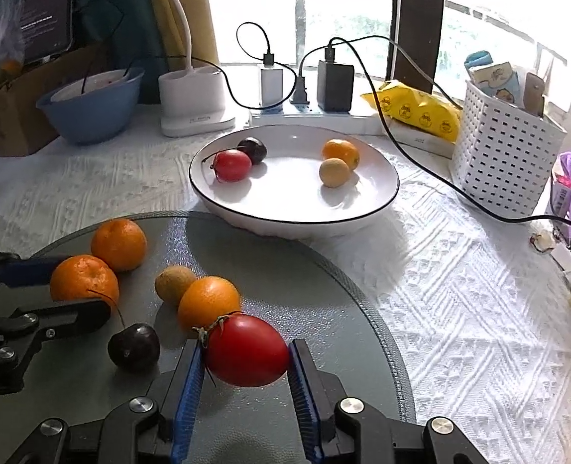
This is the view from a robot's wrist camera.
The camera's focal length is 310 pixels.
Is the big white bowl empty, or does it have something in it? It has some items in it
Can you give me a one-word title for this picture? Gripping
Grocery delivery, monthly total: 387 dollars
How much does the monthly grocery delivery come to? 387 dollars
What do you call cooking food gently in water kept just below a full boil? Simmering
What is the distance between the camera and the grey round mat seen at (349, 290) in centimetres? 18.7 centimetres.
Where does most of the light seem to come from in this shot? Bright daylight comes in through the windows at the back.
